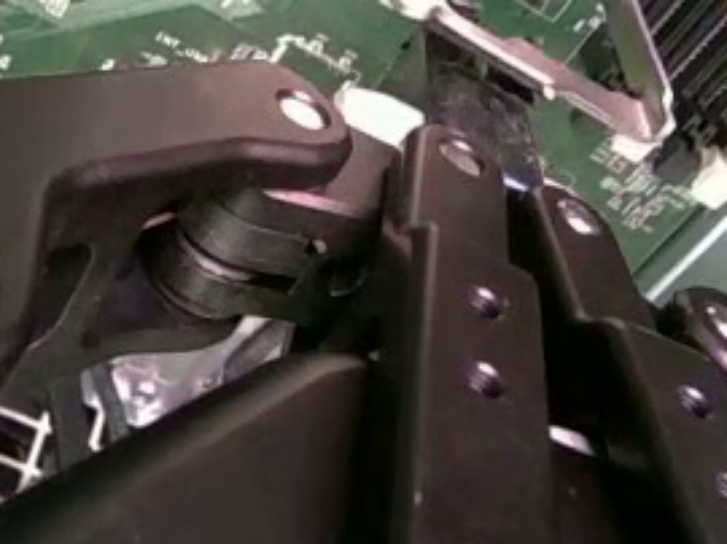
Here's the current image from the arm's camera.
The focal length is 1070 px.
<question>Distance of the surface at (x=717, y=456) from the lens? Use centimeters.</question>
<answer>about 8.9 centimeters</answer>
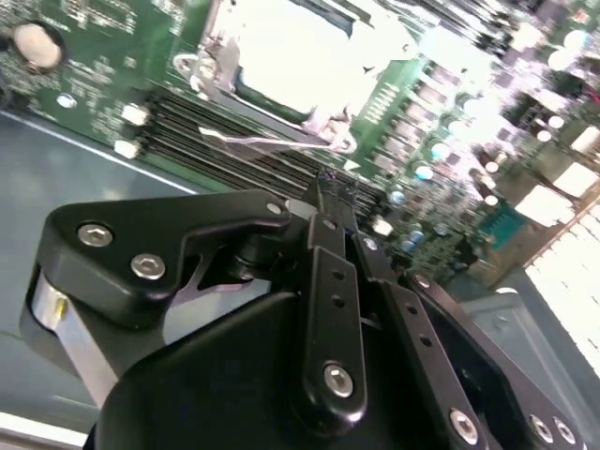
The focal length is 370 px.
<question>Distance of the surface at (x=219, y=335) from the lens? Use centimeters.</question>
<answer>about 6.9 centimeters</answer>
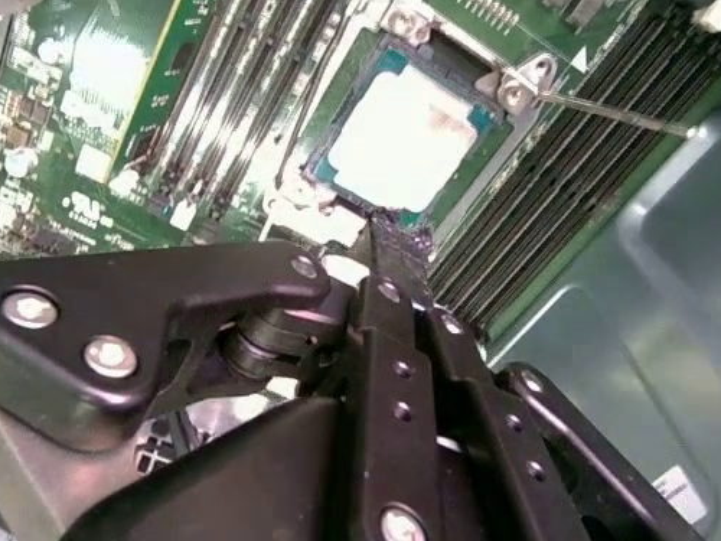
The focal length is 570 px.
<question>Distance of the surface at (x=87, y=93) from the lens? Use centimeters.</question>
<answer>about 20.3 centimeters</answer>
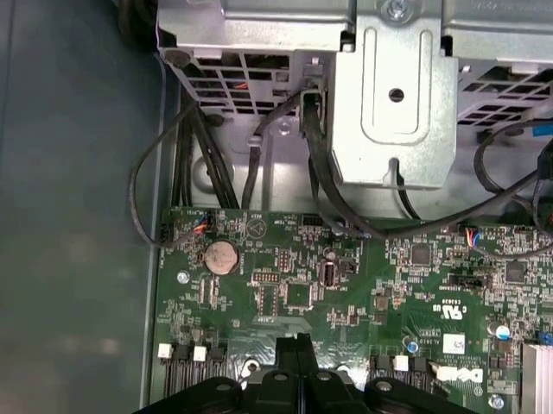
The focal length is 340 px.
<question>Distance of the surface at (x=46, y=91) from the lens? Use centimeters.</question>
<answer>about 11.3 centimeters</answer>
